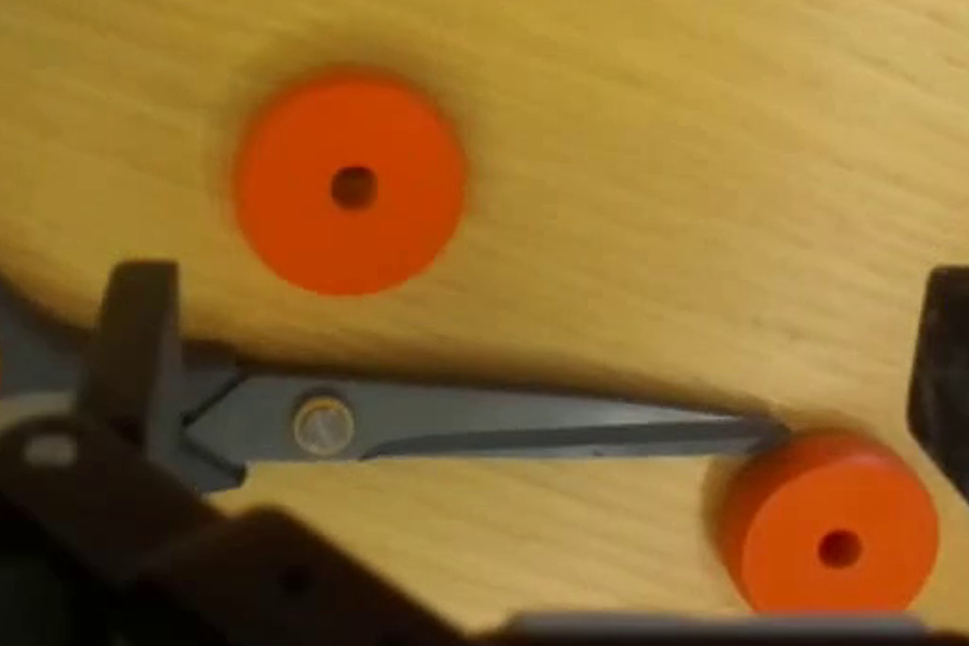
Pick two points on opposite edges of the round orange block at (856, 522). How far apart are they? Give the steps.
Physical size ≈ 3.7 cm
Edges: (722, 522), (938, 522)
Size in the image = 938 - 722 = 216 px
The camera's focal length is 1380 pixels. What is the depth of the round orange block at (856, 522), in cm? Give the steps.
Distance = focal length * physical size / size in the image = 1380 * 3.7 / 216 = 23.6 cm
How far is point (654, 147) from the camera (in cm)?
22.7
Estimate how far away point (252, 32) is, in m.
0.217
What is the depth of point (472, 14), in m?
0.218
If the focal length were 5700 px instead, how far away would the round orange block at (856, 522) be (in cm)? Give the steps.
Distance = focal length * physical size / size in the image = 5700 * 3.7 / 216 = 97.6 cm
